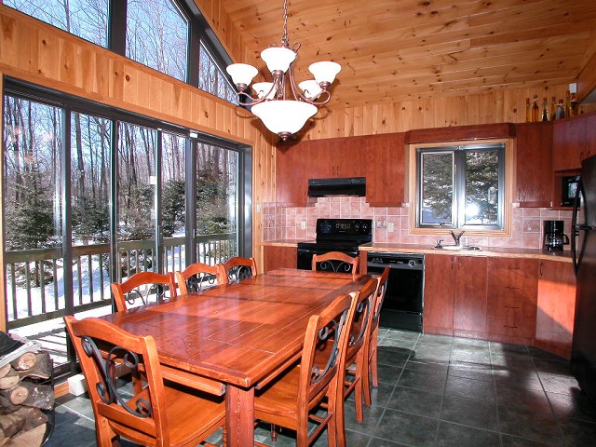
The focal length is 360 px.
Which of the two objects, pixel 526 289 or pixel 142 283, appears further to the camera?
pixel 526 289

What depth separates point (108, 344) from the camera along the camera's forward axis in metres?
1.49

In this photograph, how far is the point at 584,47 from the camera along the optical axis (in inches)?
126

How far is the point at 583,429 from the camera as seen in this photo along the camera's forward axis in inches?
81.5

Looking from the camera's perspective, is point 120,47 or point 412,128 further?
point 412,128

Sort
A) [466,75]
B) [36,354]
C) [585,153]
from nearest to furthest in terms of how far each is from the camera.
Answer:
[36,354] → [585,153] → [466,75]

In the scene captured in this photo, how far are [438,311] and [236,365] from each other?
3028 millimetres

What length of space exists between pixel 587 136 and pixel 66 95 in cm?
413

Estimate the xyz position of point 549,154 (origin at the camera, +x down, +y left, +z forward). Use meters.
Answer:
(-0.68, -2.47, 3.50)

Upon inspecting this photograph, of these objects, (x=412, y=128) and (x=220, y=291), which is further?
(x=412, y=128)

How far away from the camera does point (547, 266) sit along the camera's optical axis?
10.5 feet

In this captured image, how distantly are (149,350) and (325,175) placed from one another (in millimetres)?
3633

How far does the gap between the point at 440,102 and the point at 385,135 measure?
72cm

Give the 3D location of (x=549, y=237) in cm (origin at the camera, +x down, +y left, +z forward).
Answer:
(14, -249, 352)

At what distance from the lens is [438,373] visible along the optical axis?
9.16 ft

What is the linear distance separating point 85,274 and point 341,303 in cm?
256

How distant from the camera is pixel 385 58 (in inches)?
147

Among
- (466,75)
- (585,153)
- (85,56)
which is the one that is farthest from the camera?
(466,75)

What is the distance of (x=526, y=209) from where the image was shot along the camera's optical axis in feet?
12.4

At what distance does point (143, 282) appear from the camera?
6.76 feet

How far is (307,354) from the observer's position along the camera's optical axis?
1.33 metres

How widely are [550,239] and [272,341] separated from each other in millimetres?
3360

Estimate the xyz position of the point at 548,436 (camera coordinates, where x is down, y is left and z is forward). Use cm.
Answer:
(120, -141, 201)
